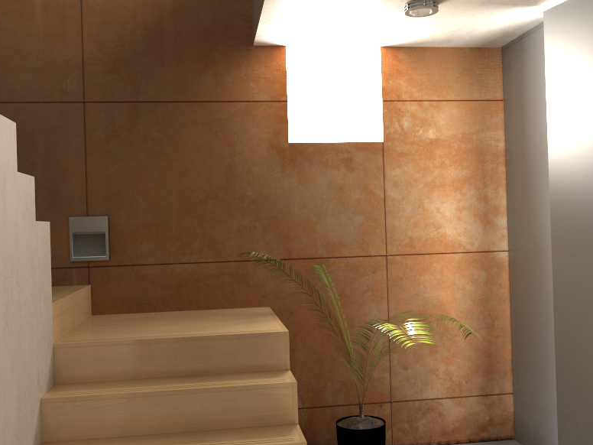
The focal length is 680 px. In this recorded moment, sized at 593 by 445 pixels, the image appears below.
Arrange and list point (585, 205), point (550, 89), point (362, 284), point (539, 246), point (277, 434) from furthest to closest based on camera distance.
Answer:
point (362, 284), point (539, 246), point (550, 89), point (585, 205), point (277, 434)

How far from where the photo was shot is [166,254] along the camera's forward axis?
4.07 meters

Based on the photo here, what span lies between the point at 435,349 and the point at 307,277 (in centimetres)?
94

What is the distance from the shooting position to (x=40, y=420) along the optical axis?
9.06 feet

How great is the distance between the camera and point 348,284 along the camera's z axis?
4.21m

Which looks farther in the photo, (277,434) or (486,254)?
(486,254)

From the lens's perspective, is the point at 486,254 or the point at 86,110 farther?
the point at 486,254

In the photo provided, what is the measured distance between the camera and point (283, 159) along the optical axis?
4165 millimetres

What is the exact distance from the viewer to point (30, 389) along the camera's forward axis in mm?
2627

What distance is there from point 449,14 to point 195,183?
1747 mm

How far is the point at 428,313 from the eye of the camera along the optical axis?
168 inches

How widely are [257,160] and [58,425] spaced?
77.2 inches

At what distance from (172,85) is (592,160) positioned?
7.83 feet

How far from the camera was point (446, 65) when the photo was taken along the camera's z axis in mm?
4305

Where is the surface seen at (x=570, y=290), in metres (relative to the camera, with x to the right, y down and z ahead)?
(1.38, 0.34, 3.39)

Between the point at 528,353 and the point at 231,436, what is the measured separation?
215cm

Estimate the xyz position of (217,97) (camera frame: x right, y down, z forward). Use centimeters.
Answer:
(-48, -76, 412)

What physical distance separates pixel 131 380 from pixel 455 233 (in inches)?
88.5

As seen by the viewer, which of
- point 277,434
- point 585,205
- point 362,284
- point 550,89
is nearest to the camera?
point 277,434

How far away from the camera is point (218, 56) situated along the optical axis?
4.12m

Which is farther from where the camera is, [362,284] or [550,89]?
[362,284]

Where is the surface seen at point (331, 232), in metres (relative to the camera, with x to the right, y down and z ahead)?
(0.22, 0.06, 4.20)

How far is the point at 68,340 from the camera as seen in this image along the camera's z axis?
122 inches
